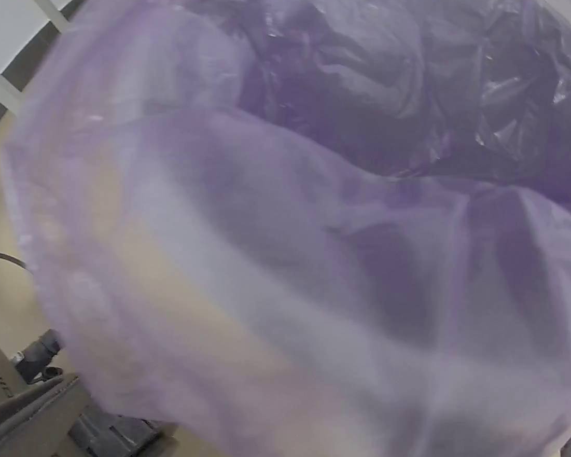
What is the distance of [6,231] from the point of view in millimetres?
341

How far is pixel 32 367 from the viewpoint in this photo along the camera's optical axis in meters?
0.160

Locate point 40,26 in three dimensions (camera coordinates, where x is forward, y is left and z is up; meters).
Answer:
(0.498, 0.714, 0.681)

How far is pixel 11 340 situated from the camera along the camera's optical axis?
263 mm

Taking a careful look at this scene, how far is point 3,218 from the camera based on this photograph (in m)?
0.353

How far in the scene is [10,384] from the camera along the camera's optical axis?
0.307 ft

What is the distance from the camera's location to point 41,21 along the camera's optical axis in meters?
0.492

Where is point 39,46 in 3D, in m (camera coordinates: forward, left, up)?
(0.520, 0.728, 0.617)

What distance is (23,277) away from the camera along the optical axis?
0.994ft

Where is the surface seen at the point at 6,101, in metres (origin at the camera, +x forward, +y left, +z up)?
(0.246, 0.411, 0.213)

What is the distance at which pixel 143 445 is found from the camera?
14.5 cm

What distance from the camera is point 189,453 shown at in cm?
22.2
